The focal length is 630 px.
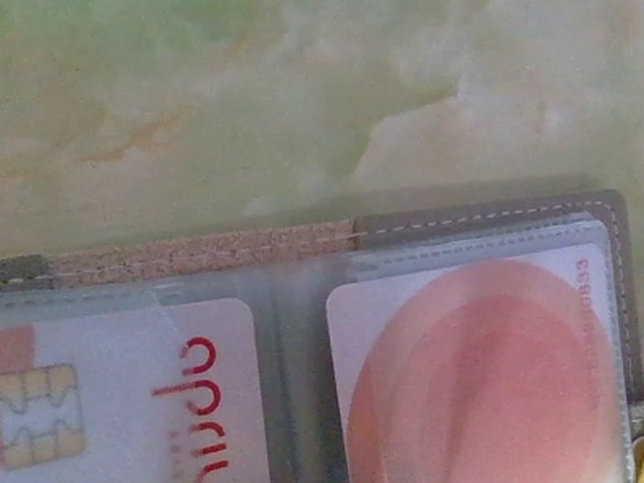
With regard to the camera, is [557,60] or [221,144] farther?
[557,60]

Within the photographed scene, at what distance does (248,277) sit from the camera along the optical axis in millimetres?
96

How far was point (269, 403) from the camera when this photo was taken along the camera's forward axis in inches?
3.49

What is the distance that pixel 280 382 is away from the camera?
0.295ft

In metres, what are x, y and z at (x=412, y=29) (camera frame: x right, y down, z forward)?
(0.016, -0.037, 0.112)

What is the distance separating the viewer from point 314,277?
98 mm

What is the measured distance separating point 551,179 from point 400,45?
0.039m

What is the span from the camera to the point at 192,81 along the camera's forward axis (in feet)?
0.321

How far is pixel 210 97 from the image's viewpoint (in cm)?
9.8

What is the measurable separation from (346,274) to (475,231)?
2.7 cm

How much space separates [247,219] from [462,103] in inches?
1.80

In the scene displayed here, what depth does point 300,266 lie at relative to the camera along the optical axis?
9.9 cm

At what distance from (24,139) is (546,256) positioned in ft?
0.267

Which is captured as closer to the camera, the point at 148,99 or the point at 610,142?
the point at 148,99

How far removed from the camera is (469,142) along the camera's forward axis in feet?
0.375

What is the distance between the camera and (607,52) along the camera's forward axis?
0.129 metres

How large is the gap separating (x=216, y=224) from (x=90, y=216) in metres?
0.017

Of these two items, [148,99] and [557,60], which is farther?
[557,60]

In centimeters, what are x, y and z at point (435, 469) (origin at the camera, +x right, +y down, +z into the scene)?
(1.8, 3.5, 9.5)

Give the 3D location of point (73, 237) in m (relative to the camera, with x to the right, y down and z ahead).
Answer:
(-0.034, 0.000, 0.090)

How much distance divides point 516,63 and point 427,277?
0.049 m
